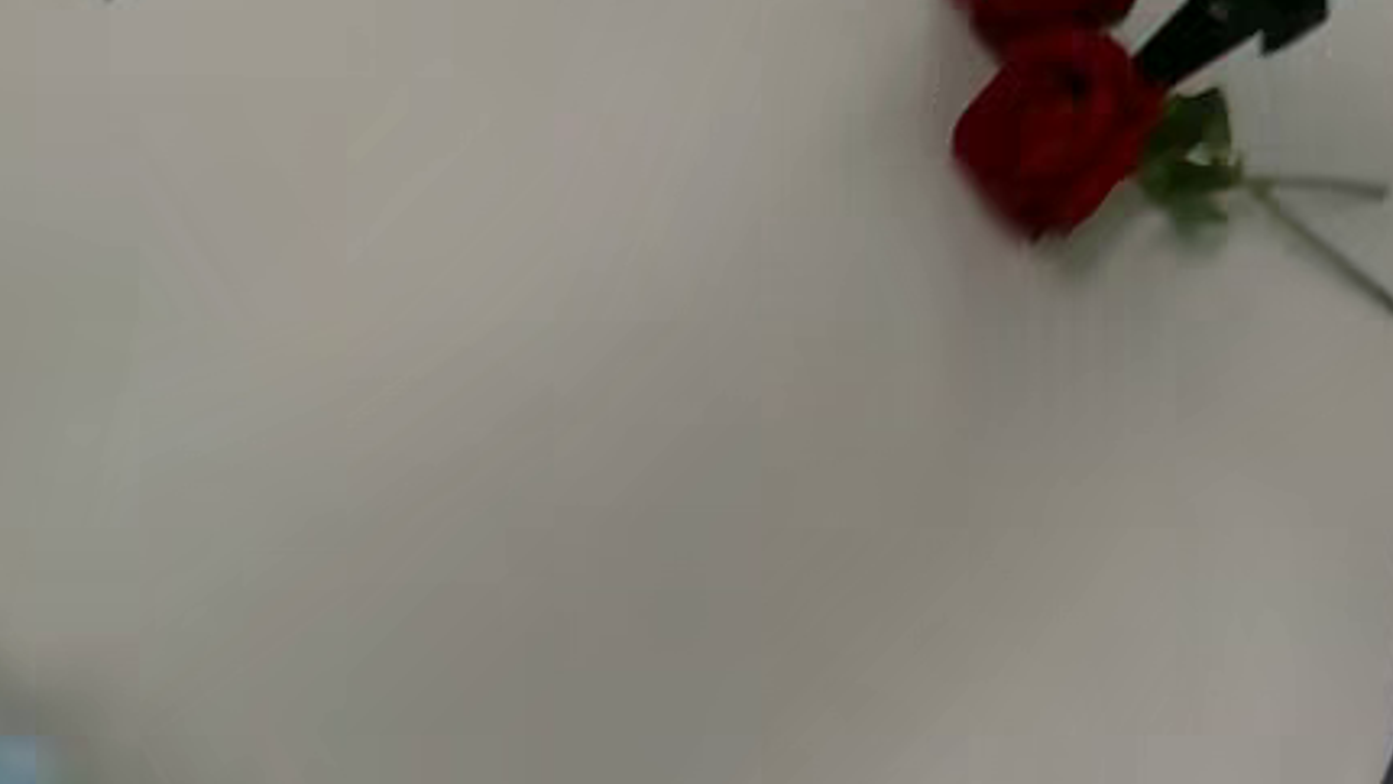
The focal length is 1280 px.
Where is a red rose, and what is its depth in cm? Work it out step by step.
Position in the image: (1057, 131)
Edges: (988, 196), (1128, 57)
Span in the image = √((1128 - 988)² + (196 - 57)²) = 197 px
Real span ≈ 8.0 cm
Distance = focal length · real span / span in the image = 1280 · 8.0 / 197 = 52.0 cm
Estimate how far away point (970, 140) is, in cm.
55.1
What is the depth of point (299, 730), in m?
0.36
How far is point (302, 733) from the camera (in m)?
0.36
